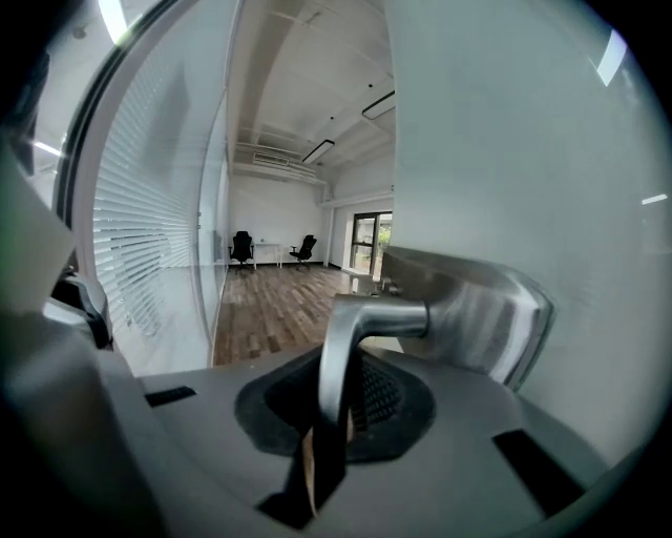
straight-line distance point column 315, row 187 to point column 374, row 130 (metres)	2.9
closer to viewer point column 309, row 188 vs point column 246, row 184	point column 246, row 184
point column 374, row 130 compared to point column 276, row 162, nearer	point column 374, row 130
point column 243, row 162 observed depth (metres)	3.6
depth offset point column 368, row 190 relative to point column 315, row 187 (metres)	-1.3
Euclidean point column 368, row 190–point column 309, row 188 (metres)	2.2
